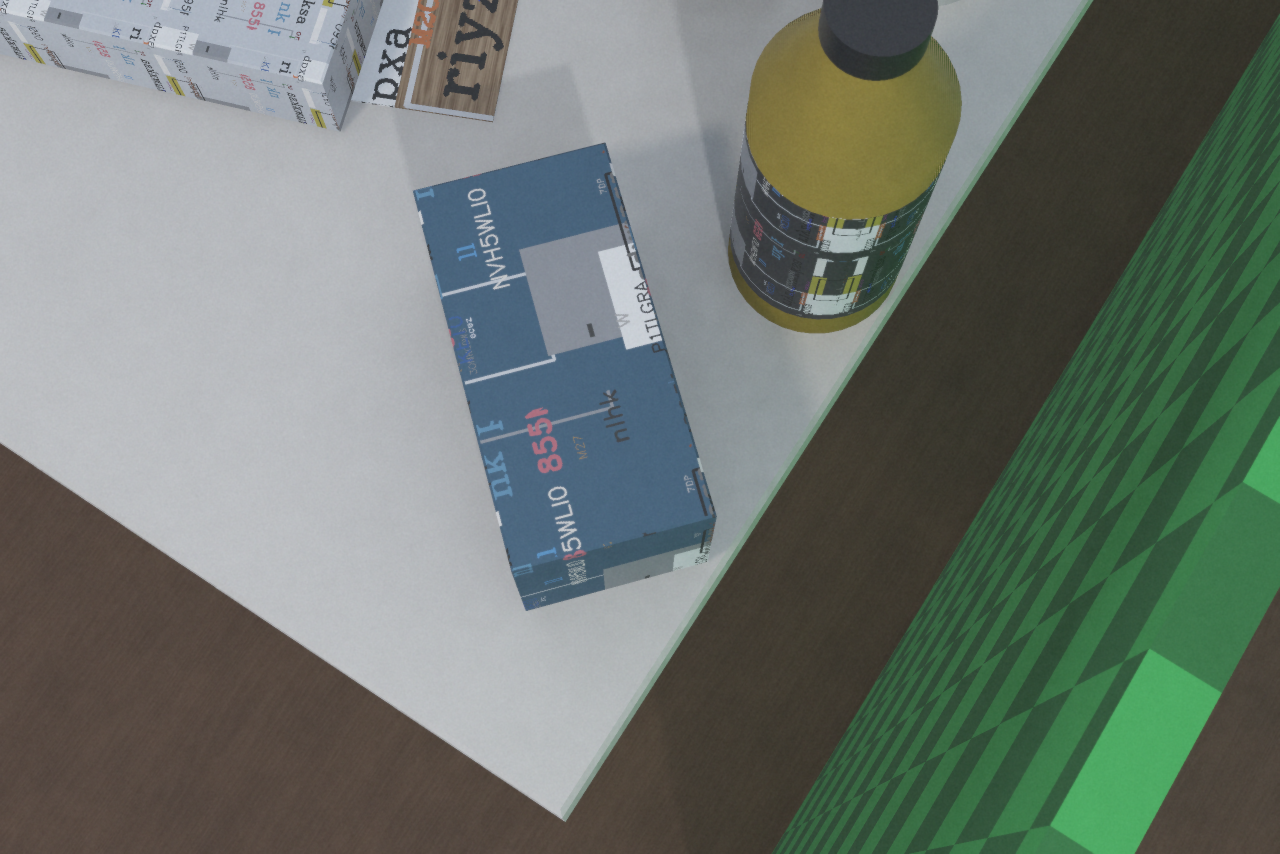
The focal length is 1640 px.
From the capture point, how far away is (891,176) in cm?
46.5

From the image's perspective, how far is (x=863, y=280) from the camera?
1.759 feet

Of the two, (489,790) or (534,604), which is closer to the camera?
(534,604)

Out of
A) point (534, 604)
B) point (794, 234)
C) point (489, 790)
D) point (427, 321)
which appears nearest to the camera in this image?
point (794, 234)

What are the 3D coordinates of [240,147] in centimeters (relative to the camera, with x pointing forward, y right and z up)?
(60.0, -14.6, 10.2)

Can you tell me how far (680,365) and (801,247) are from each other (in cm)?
8.3

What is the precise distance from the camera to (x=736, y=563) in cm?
146.7

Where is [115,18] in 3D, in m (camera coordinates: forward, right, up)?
(0.572, -0.183, 0.142)

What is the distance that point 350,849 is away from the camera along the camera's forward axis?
1.396 m

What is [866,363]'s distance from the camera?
1520 millimetres

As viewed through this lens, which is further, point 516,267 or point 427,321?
point 427,321

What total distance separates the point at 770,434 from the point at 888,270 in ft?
0.235

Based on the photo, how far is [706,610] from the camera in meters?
1.455

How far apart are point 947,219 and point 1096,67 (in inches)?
43.32

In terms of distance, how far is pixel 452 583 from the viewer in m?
0.555

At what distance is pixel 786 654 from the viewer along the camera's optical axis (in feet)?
4.737

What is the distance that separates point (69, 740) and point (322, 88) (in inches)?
39.87
